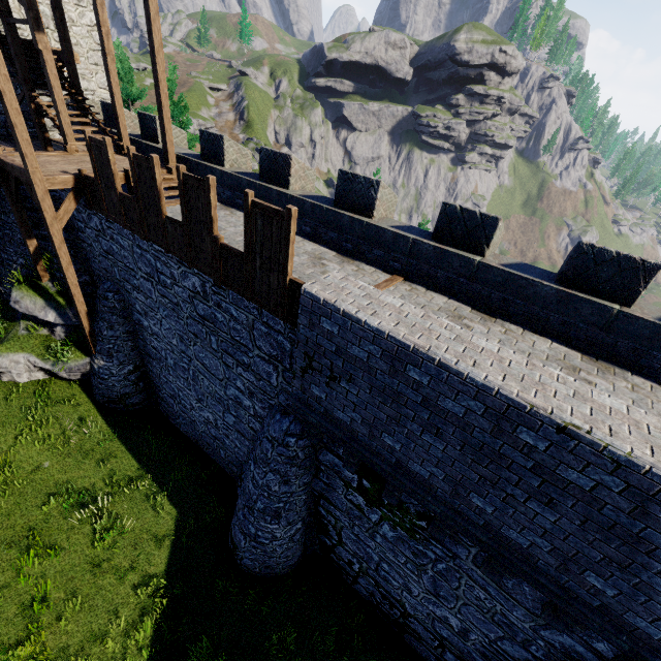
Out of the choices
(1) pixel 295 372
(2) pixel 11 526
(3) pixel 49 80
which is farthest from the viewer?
(3) pixel 49 80

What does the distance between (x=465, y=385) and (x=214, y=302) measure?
239 inches

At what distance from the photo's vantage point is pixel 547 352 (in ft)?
21.8

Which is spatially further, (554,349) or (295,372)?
(554,349)

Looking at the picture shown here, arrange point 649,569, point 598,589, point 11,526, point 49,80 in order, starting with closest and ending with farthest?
point 649,569 < point 598,589 < point 11,526 < point 49,80

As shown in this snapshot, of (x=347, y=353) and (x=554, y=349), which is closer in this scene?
(x=347, y=353)

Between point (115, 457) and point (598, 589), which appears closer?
point (598, 589)

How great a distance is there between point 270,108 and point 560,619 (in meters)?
86.3

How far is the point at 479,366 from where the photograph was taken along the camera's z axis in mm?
4219

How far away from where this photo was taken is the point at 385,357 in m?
4.82

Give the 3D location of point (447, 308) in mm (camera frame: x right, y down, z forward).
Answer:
(2688, -509, 7578)

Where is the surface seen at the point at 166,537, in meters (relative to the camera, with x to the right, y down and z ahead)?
(-4.84, 6.12, 9.77)

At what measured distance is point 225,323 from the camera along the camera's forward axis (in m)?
8.08

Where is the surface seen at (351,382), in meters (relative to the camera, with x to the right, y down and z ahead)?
(0.35, 0.86, 5.48)

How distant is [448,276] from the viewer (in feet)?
26.0

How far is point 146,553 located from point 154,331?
6.51m

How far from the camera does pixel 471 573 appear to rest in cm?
625

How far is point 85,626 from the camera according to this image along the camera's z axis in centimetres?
776

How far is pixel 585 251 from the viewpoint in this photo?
6406 millimetres

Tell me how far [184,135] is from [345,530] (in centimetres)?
1549

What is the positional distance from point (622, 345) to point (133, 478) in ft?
45.2

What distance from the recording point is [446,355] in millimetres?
4301

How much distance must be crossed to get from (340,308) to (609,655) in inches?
265
